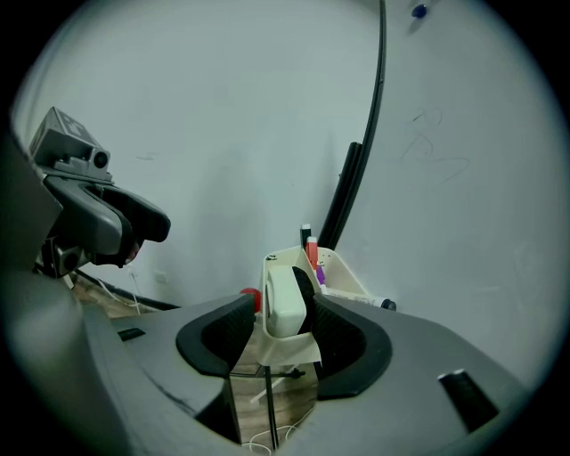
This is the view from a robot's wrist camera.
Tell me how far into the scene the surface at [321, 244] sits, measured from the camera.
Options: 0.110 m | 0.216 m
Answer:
0.216 m
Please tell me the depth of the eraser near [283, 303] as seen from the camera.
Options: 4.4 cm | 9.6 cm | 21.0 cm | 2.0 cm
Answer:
9.6 cm
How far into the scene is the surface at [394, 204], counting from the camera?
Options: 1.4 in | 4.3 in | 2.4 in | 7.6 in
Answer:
4.3 in
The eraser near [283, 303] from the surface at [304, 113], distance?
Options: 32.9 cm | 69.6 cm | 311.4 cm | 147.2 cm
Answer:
69.6 cm
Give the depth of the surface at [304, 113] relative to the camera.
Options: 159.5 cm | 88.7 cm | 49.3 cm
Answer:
49.3 cm
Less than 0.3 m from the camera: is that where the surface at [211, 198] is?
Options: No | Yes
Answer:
No
